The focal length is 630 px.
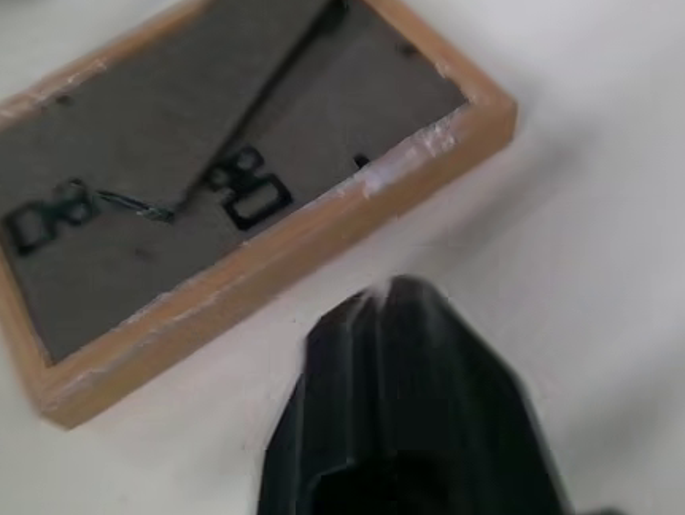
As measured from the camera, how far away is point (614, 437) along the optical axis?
139 millimetres

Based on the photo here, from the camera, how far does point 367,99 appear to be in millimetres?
175

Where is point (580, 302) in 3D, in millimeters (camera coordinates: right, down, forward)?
(59, 11, 155)

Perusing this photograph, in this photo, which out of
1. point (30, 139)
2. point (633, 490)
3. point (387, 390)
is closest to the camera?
point (387, 390)

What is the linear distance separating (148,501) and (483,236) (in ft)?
0.355

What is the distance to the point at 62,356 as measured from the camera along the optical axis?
15.1cm

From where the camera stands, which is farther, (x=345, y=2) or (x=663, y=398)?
(x=345, y=2)

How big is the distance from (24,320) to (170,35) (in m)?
0.102

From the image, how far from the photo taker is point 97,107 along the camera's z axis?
0.638 ft

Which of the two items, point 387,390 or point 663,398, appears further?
point 663,398

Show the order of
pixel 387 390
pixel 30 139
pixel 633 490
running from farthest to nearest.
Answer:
pixel 30 139, pixel 633 490, pixel 387 390

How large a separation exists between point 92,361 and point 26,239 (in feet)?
0.155

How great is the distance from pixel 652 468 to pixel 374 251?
0.276 feet

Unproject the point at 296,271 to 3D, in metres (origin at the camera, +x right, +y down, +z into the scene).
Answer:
(-0.012, 0.004, 0.165)

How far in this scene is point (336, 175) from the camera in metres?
0.164

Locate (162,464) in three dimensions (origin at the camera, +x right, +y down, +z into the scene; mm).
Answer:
(-44, 51, 151)

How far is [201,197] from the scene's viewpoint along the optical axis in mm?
168

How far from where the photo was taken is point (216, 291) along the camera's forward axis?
0.153m

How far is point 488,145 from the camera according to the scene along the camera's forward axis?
17.3cm

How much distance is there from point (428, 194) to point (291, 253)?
4.3cm

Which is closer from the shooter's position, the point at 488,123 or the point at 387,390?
the point at 387,390

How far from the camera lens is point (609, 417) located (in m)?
0.141

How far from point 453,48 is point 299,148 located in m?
0.053
